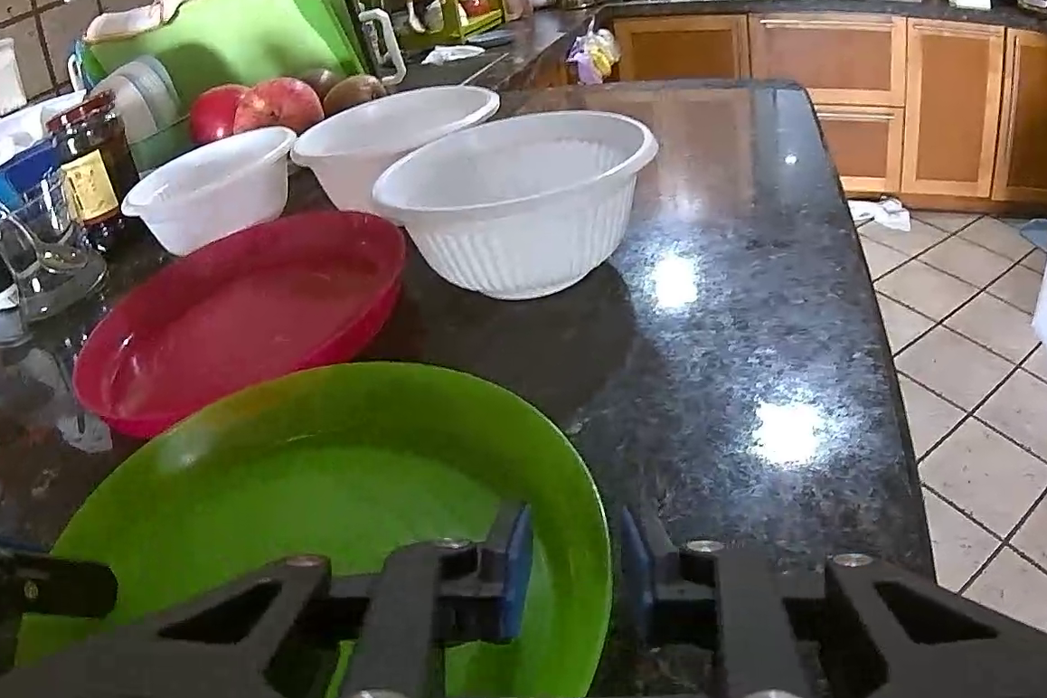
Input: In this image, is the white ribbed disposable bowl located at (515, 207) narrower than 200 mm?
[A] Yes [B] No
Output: [A]
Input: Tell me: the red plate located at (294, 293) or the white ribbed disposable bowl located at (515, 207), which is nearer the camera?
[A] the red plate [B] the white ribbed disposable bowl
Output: [B]
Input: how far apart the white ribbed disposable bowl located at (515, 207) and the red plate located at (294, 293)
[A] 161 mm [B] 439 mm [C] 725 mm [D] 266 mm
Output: [A]
